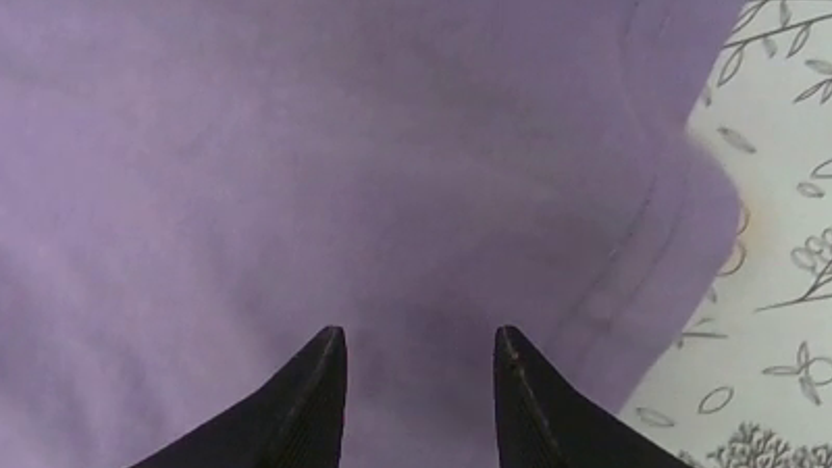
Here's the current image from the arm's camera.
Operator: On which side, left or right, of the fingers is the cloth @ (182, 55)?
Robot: Left.
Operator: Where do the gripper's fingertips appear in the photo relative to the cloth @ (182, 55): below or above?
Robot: Below.
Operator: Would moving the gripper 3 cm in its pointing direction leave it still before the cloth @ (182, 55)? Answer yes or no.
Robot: Yes.
